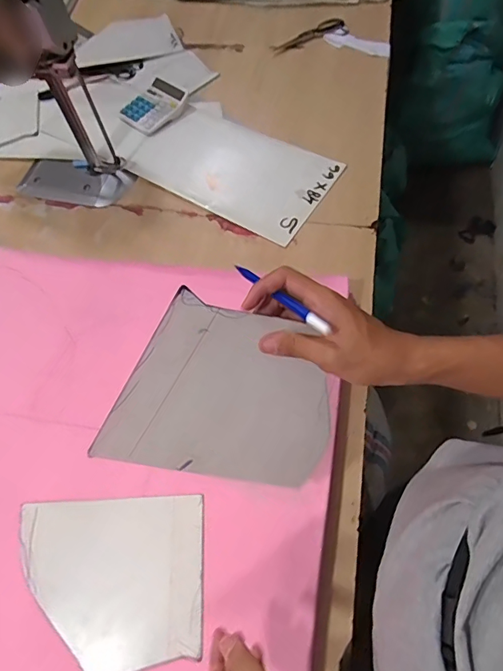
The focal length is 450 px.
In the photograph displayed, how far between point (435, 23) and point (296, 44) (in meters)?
0.67

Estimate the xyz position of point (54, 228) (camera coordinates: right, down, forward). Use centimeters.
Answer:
(-39.8, -21.6, 90.9)

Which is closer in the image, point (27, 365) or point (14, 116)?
point (27, 365)

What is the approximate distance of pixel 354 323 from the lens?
0.39 m

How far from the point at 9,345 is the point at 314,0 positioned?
1199 millimetres

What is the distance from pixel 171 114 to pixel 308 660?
107.3cm

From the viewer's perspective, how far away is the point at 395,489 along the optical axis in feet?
4.02

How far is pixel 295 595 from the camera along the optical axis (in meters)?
0.57

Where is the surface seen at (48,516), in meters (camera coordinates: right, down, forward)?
(-0.278, 0.248, 0.618)

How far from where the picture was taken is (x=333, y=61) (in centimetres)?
115.8

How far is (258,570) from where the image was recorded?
588 millimetres

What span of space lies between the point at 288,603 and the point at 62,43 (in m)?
0.86

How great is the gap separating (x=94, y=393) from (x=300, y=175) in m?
0.60

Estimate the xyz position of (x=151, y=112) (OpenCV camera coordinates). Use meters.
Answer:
(-0.232, -0.517, 1.046)

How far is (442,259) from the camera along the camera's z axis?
66.05 inches

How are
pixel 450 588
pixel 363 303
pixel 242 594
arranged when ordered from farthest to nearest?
1. pixel 363 303
2. pixel 242 594
3. pixel 450 588

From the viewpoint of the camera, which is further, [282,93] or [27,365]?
[282,93]

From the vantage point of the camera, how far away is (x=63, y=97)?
80.7 cm

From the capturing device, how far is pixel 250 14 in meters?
1.21

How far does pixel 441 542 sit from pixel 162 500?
1.249 feet

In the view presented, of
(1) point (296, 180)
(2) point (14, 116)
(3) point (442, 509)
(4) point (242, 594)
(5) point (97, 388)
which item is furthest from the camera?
(2) point (14, 116)

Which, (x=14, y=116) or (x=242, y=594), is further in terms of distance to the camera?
(x=14, y=116)

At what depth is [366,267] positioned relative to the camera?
0.84 metres
